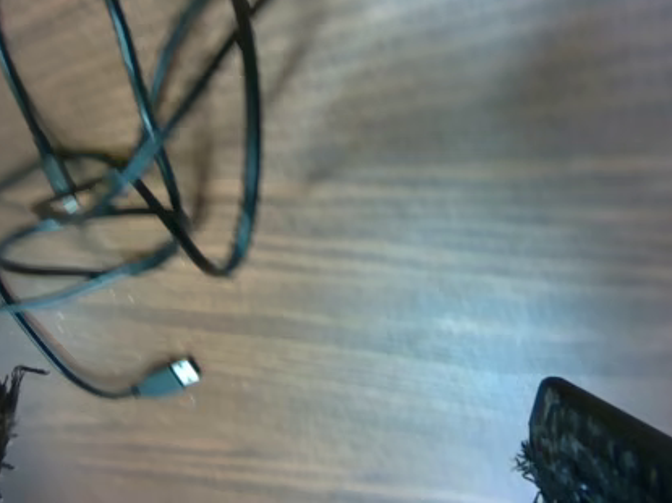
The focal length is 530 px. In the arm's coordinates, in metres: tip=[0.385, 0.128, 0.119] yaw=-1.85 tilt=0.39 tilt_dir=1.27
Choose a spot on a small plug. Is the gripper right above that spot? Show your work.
Small plug: pixel (177, 376)
Spot straight below the gripper: (408, 175)
Offset right in the picture ≈ -0.114 m
Offset up in the picture ≈ -0.137 m
Picture right, in the arm's axes = (cos(yaw), sin(yaw)) = (cos(-1.85), sin(-1.85)) = (-0.276, -0.961)
Picture up, in the arm's axes = (-sin(yaw), cos(yaw)) = (0.961, -0.276)
Move = offset right · picture right + offset up · picture up = -0.114 · (-0.276, -0.961) + (-0.137) · (0.961, -0.276) = (-0.100, 0.147) m
Goal = tip + move = (0.385, 0.128) + (-0.100, 0.147) = (0.285, 0.275) m
Distance to move = √((-0.100)² + 0.147²) = 0.178 m
Lined up (within 0.02 m)? 0.178 ≥ 0.02, so no
